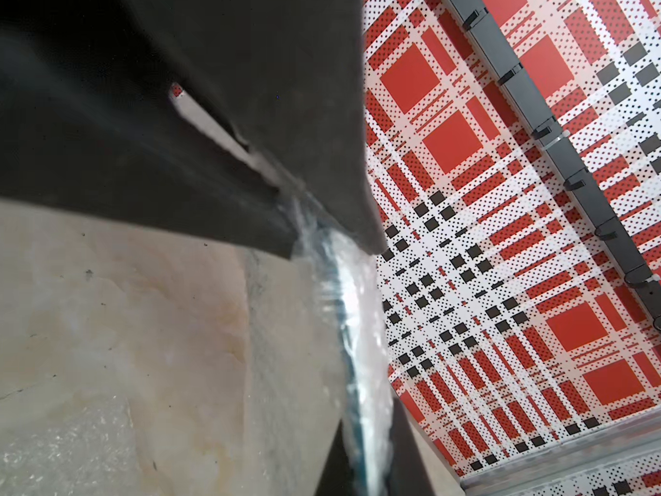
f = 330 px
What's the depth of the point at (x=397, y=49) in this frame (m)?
0.499
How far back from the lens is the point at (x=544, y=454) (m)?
0.607
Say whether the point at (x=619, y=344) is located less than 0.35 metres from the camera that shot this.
No.
